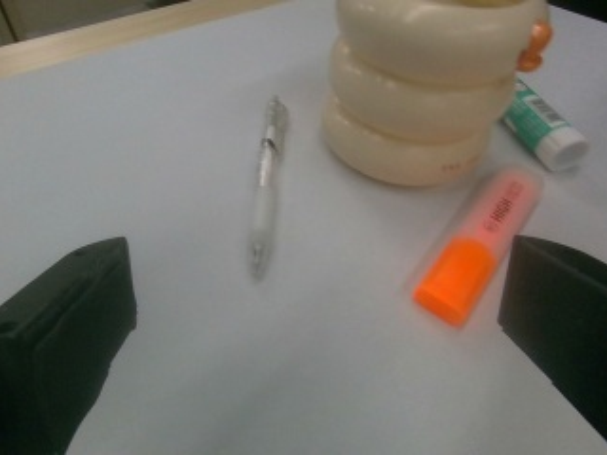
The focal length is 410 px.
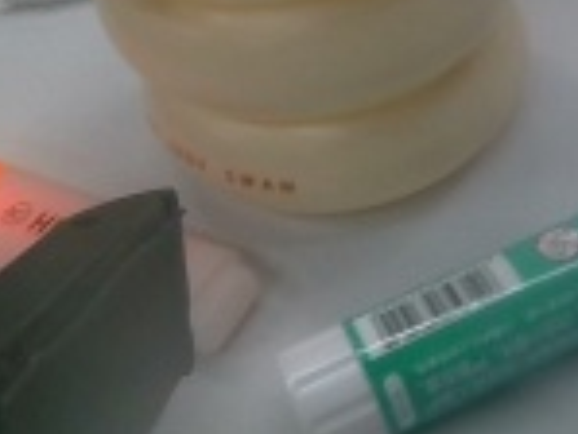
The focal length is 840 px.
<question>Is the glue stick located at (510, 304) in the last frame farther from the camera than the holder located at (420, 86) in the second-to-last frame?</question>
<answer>Nope</answer>
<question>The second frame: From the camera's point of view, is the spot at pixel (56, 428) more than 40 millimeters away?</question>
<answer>Yep</answer>
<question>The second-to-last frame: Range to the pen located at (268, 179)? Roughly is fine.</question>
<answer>Roughly 235 millimeters</answer>
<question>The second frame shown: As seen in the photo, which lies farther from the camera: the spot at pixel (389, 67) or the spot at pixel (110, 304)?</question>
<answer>The spot at pixel (389, 67)</answer>
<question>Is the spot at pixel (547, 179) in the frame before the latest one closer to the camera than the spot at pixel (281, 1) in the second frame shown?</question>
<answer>Nope</answer>
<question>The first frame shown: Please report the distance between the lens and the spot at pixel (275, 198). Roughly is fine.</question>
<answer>Roughly 229 millimeters</answer>
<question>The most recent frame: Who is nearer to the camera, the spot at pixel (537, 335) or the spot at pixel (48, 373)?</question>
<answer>The spot at pixel (48, 373)</answer>
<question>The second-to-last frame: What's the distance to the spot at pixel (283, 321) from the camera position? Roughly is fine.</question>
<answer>Roughly 180 millimeters</answer>
